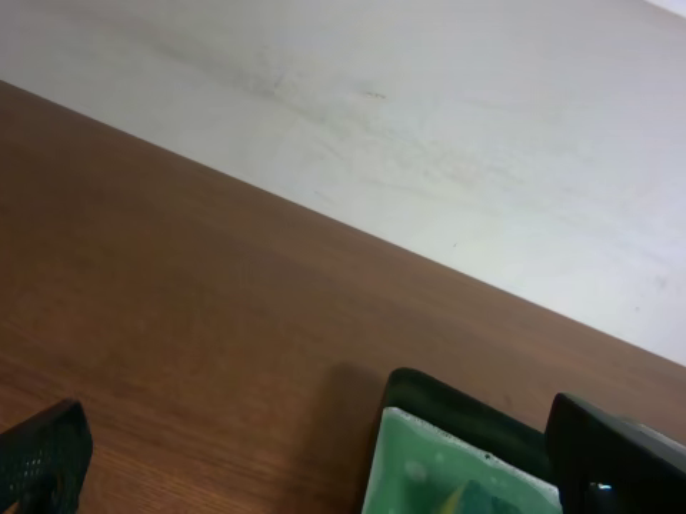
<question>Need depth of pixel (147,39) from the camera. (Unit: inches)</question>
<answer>approx. 22 in</answer>
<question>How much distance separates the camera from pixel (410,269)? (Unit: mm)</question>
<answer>approx. 604 mm</answer>
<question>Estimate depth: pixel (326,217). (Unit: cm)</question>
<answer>approx. 64 cm</answer>
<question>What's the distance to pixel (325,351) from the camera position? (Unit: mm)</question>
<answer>approx. 393 mm</answer>
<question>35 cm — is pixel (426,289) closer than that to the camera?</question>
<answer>no</answer>
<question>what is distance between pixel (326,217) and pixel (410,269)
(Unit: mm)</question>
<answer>approx. 134 mm</answer>
